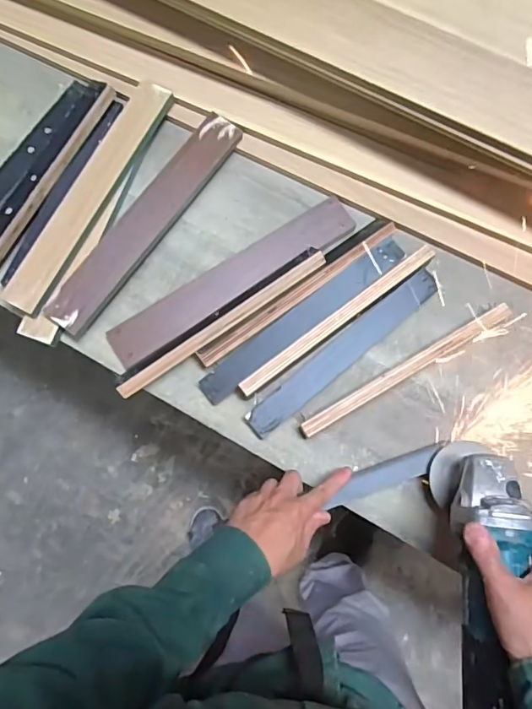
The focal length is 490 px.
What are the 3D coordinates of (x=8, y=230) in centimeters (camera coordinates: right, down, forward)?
(-32.1, -15.6, 61.8)

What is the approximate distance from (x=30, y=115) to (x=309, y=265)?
1.394 feet

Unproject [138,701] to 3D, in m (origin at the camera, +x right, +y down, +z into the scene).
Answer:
(-0.097, 0.265, 0.378)

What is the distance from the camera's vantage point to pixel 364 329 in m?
0.617

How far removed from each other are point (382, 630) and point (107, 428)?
33.18 inches

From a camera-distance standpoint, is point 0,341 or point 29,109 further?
point 0,341

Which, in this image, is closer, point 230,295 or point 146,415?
point 230,295

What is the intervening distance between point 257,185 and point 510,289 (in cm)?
34.8

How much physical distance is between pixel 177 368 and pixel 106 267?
0.153 meters

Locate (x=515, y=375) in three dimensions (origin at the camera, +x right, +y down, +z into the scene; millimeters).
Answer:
(307, 25, 609)

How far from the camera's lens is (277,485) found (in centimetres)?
55.3

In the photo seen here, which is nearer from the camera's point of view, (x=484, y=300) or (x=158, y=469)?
(x=484, y=300)

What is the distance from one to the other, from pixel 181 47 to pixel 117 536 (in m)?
1.094

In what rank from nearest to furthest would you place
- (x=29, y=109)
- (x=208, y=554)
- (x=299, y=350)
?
(x=208, y=554) → (x=299, y=350) → (x=29, y=109)

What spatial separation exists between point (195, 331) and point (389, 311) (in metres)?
0.240

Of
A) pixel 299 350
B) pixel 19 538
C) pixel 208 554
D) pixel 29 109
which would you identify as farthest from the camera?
pixel 19 538

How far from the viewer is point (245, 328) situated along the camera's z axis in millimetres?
596

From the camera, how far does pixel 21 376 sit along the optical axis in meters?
1.320

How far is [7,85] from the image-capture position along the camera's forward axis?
661 millimetres

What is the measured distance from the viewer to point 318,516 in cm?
55.2

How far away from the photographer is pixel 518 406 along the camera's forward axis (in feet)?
1.966

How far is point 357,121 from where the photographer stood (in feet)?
2.027

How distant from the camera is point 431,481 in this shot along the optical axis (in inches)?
22.01
